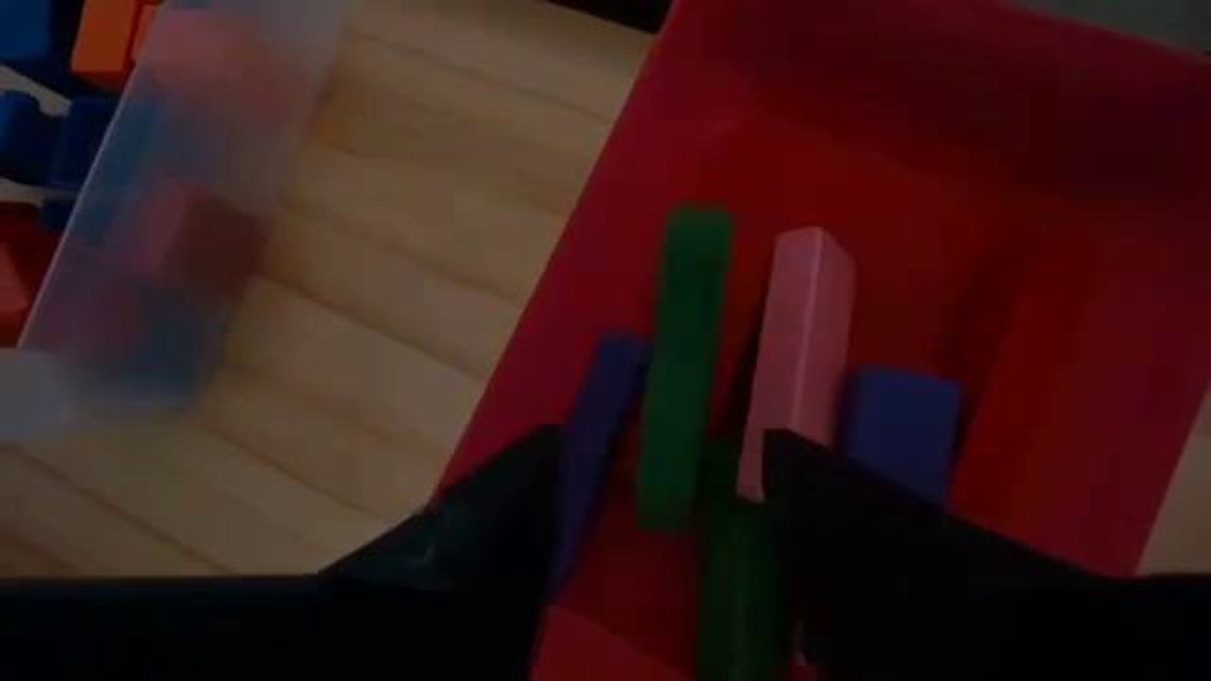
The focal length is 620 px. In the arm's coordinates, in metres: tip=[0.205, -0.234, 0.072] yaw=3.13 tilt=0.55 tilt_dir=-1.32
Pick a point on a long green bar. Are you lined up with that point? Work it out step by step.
Long green bar: pixel (685, 341)
Where the gripper would land: (682, 448)
Gap right in the image ≈ 0.002 m
Gap up in the image ≈ 0.025 m
Image right, in the arm's axes = (cos(yaw), sin(yaw)) = (cos(3.13), sin(3.13)) = (-1.000, 0.012)
Image up, in the arm's axes = (-sin(yaw), cos(yaw)) = (-0.012, -1.000)
Move = gap right · image right + gap up · image up = 0.002 · (-1.000, 0.012) + 0.025 · (-0.012, -1.000) = (-0.002, -0.025) m
Goal = tip + move = (0.205, -0.234) + (-0.002, -0.025) = (0.203, -0.259) m
Distance to move = √((-0.002)² + (-0.025)²) = 0.025 m
Lined up (within 0.02 m)? 0.025 ≥ 0.02, so no
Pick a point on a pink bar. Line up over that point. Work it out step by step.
Pink bar: pixel (805, 341)
Where the gripper would land: (682, 448)
Gap right in the image ≈ 0.031 m
Gap up in the image ≈ 0.026 m
Image right, in the arm's axes = (cos(yaw), sin(yaw)) = (cos(3.13), sin(3.13)) = (-1.000, 0.012)
Image up, in the arm's axes = (-sin(yaw), cos(yaw)) = (-0.012, -1.000)
Move = gap right · image right + gap up · image up = 0.031 · (-1.000, 0.012) + 0.026 · (-0.012, -1.000) = (-0.031, -0.026) m
Goal = tip + move = (0.205, -0.234) + (-0.031, -0.026) = (0.174, -0.260) m
Distance to move = √((-0.031)² + (-0.026)²) = 0.040 m
Lined up before the move (within 0.02 m)? 0.040 ≥ 0.02, so no
